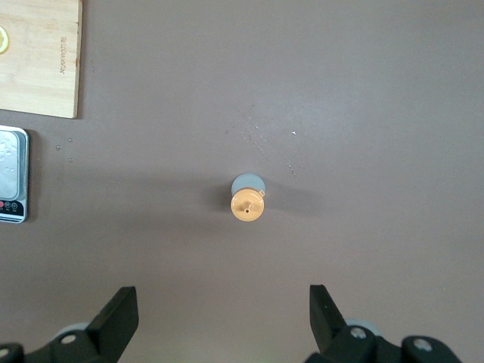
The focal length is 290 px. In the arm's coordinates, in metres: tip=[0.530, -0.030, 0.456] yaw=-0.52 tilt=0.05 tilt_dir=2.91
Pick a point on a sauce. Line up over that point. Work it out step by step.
Sauce: at (249, 200)
Where the gripper would land: (244, 195)
Offset right in the picture: about 0.008 m
Offset up in the picture: about -0.007 m
Picture right, in the arm's axes = (cos(yaw), sin(yaw)) = (cos(-0.52), sin(-0.52)) = (0.868, -0.497)
Picture up, in the arm's axes = (-sin(yaw), cos(yaw)) = (0.497, 0.868)
Move = offset right * picture right + offset up * picture up = 0.008 * (0.868, -0.497) + (-0.007) * (0.497, 0.868) = (0.003, -0.010) m
Target = tip + move = (0.530, -0.030) + (0.003, -0.010) = (0.533, -0.040) m
Distance to move = sqrt(0.003^2 + (-0.010)^2) = 0.010 m
Lined up before the move (within 0.02 m)? 0.010 < 0.02, so yes
